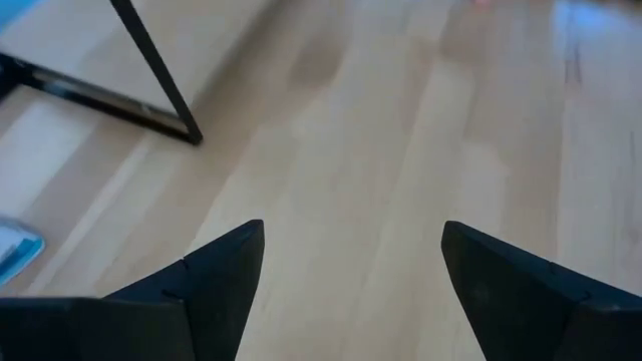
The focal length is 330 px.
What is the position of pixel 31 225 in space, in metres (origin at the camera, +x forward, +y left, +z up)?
(0.260, 0.237, -0.034)

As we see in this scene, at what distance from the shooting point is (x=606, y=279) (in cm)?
25.8

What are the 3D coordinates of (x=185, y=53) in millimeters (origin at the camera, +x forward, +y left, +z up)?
(290, 125, 117)

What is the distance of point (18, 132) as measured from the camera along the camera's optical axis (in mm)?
297

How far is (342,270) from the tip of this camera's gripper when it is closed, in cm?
15.3

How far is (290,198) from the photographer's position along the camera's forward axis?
0.28m

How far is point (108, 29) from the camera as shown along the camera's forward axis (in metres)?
0.30

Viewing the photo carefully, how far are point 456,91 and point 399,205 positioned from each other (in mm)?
149

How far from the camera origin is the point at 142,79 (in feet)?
0.90

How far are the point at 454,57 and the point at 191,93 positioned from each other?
0.28m

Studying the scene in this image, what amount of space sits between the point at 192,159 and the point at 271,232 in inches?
3.98

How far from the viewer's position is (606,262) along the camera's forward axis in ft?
0.87

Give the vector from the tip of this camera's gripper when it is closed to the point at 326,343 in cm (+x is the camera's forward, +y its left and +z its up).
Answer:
(12.2, 0.8, -9.5)

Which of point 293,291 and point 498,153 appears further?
point 498,153

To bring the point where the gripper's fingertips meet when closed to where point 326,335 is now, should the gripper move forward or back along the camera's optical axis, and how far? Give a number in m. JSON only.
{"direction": "forward", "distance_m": 0.124}

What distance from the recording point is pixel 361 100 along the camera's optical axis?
0.33 m

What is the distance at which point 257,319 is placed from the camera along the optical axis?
0.776 ft

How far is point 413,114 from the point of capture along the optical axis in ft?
1.06

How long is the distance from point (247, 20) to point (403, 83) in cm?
16.9

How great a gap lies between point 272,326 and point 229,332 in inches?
6.62

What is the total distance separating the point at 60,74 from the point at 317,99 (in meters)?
0.23

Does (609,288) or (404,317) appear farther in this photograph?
(404,317)

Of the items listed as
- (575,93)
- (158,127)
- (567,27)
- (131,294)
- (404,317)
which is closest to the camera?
(131,294)

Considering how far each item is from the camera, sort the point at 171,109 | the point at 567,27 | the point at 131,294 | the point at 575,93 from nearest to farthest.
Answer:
the point at 131,294, the point at 171,109, the point at 575,93, the point at 567,27

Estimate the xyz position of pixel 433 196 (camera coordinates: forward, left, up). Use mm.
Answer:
(286, -97, -11)

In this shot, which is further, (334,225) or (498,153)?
(498,153)

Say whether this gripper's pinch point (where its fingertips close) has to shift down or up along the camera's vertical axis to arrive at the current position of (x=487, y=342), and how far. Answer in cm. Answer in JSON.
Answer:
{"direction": "down", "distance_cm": 2.2}
